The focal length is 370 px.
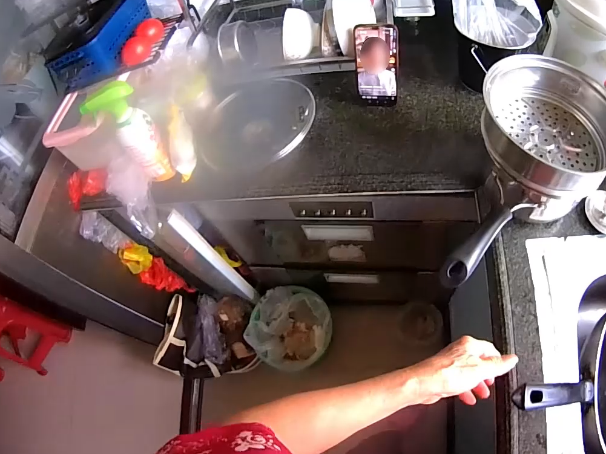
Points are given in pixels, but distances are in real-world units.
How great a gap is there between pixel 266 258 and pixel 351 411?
0.790 metres

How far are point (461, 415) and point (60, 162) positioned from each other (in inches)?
51.41

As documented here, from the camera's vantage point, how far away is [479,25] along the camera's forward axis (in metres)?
0.555

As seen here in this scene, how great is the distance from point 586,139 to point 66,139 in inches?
35.79

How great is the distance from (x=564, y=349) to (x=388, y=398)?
0.294m

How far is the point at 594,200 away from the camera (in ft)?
1.521

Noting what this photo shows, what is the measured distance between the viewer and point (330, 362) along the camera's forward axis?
1.383m

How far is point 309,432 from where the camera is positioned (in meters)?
0.305

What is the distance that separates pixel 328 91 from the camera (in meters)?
0.714

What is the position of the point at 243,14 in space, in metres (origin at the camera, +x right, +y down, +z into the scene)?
(-0.176, -0.555, 0.861)

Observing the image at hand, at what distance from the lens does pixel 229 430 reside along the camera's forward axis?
0.251 m

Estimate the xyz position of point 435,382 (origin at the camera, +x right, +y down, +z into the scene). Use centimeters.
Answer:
(12.3, 15.1, 31.8)

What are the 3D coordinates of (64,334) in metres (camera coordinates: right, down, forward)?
(-1.177, 0.498, 1.474)

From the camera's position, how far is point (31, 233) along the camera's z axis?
2.123 ft

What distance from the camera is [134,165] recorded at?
69.1cm

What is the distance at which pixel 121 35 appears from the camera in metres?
0.634
